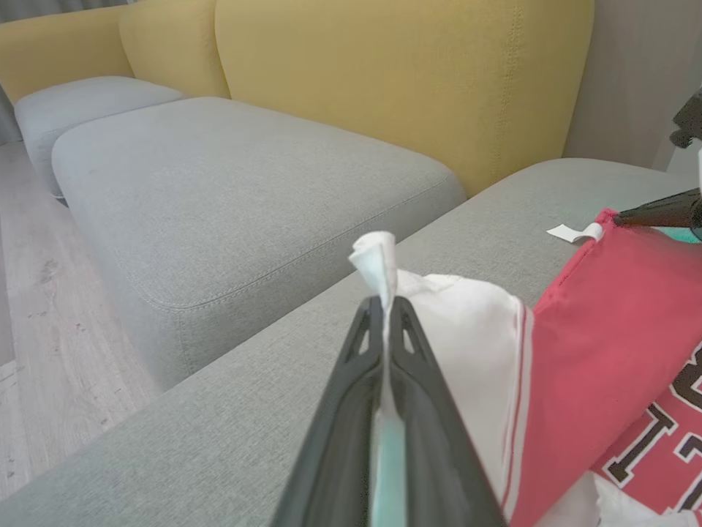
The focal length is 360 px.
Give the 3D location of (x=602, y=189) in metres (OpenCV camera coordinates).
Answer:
(0.334, -0.100, 0.447)

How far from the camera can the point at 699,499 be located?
5.94 inches

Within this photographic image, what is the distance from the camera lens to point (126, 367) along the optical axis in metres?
0.776

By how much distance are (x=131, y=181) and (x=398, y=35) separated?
552mm

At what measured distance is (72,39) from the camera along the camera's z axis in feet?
6.188

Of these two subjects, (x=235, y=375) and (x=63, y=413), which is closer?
(x=235, y=375)

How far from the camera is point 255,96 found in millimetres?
1193

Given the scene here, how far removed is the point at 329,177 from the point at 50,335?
0.809 meters

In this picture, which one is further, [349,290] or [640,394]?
[349,290]

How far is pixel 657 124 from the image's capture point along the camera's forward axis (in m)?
0.653

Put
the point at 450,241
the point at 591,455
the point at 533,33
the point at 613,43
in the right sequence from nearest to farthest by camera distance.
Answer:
the point at 591,455 < the point at 450,241 < the point at 533,33 < the point at 613,43

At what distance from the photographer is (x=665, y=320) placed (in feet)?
0.760

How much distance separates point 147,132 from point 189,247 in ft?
1.906

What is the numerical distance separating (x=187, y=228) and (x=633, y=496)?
524 mm

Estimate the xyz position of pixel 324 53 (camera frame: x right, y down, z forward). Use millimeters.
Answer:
(-61, -493, 859)

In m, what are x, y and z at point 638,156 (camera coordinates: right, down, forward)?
(0.608, -0.229, 0.699)

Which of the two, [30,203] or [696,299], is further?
[30,203]

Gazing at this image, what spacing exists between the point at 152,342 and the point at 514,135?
65.1 cm

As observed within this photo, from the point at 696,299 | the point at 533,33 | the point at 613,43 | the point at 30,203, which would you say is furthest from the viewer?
the point at 30,203

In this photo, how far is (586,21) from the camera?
2.011 ft

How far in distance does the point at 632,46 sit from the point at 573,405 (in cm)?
78.9

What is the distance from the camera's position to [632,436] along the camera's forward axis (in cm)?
18.0

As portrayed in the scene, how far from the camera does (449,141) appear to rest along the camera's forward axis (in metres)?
0.681
